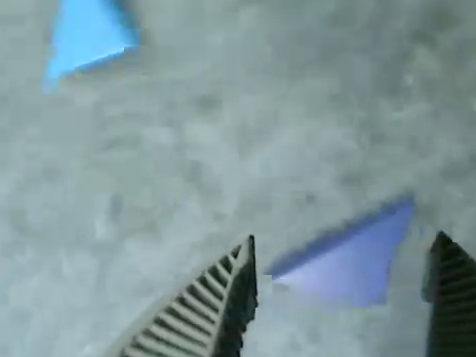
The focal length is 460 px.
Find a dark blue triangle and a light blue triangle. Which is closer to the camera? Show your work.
Dark blue triangle: at (351, 260), depth ≈ 19.0 cm
Light blue triangle: at (87, 22), depth ≈ 15.8 cm
Compare the depths: 15.8 < 19.0
Closer: light blue triangle
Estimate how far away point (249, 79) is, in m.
0.170
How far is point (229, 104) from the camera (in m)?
0.173
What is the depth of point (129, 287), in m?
0.202
